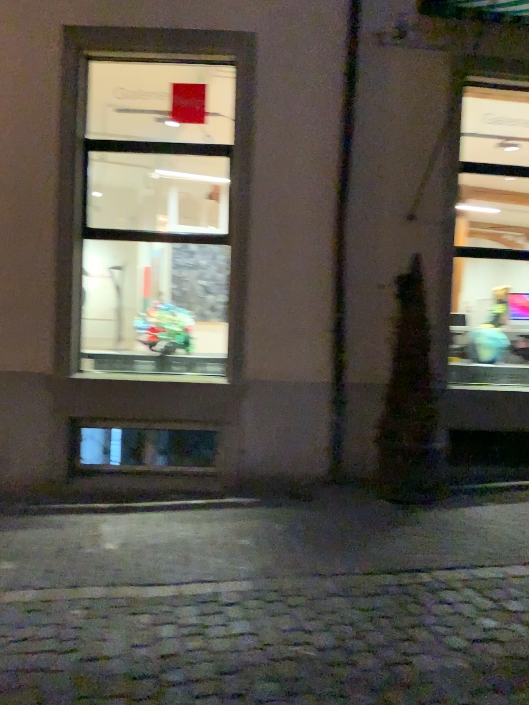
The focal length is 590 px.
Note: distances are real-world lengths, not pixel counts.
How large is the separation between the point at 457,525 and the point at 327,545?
3.48ft

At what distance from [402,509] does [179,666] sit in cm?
271

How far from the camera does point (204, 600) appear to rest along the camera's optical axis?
3357 mm

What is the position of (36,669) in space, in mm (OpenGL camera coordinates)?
(-1032, -1471, -2654)

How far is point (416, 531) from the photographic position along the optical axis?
14.4ft

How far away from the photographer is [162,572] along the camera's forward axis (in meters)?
3.76

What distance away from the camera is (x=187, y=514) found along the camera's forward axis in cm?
488

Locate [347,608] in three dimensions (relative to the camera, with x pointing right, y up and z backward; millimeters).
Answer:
(462, -1457, -3232)

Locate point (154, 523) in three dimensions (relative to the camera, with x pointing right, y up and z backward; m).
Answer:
(-0.88, -1.44, -4.71)

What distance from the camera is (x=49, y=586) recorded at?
11.8 feet

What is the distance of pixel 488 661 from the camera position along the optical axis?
8.71 ft

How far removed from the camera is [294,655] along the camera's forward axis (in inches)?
107

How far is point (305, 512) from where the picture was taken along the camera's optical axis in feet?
16.0

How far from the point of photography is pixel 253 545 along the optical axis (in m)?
4.22
